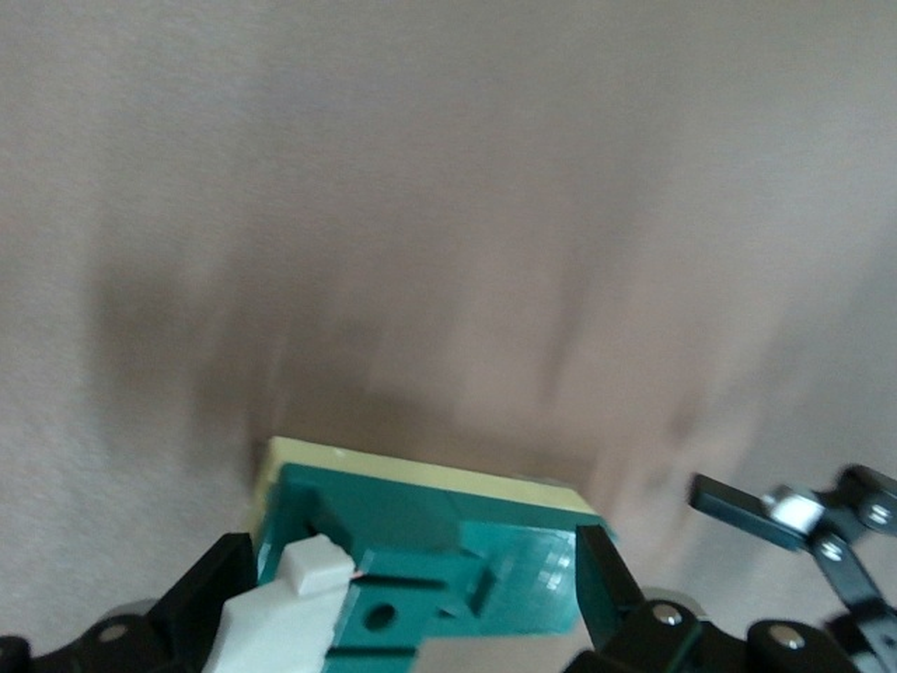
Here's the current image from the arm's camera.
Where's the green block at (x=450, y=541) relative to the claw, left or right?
Pretty sure it's right.
